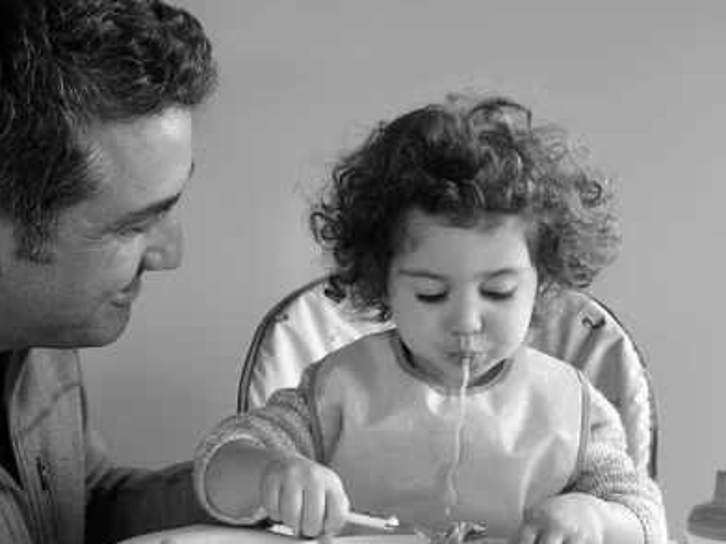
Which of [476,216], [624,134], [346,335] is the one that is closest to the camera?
[476,216]

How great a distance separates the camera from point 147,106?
1252 millimetres

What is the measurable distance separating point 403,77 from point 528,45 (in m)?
0.22

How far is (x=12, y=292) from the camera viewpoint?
4.30 feet

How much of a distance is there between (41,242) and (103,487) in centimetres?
45

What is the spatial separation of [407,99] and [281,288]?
0.41m

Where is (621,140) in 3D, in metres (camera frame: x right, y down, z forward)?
(0.44, -0.22, 2.00)

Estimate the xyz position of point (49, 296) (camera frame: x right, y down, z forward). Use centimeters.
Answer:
(-36, 3, 131)

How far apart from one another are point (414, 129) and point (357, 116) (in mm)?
790

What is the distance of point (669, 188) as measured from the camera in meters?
1.99

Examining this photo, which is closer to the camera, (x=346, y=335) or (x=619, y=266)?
(x=346, y=335)

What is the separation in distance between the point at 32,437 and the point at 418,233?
0.57m

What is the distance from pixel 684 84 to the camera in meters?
1.99

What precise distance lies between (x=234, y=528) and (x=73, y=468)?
1.31 ft

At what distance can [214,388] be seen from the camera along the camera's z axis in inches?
85.9

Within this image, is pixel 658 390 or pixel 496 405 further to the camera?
pixel 658 390

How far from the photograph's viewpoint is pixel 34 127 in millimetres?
1218

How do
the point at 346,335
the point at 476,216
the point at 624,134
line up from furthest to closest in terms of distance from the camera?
the point at 624,134 > the point at 346,335 > the point at 476,216

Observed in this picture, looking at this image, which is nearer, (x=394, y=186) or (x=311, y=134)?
(x=394, y=186)

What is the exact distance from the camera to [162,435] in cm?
221

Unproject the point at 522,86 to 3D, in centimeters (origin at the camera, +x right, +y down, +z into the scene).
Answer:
(27, -32, 202)

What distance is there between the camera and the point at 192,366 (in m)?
2.19

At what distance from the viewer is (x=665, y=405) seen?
2.04m
